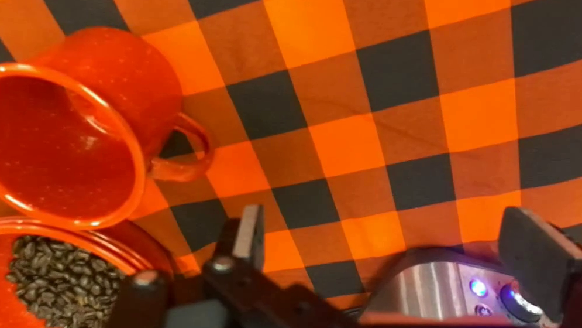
### Depth estimate for the spot at pixel column 79, row 260, please.
12.6 inches

### Depth estimate for the spot at pixel column 230, row 110, please.
10.7 inches

### Depth estimate for the spot at pixel column 136, row 184, please.
8.6 inches

### Depth estimate for the spot at pixel column 111, row 248, please.
10.6 inches

### Depth estimate for the spot at pixel column 57, row 318, please.
13.7 inches

### Depth estimate for the spot at pixel column 374, row 26, please.
9.2 inches

### How far back from the lens is the spot at pixel column 78, row 295?
13.0 inches

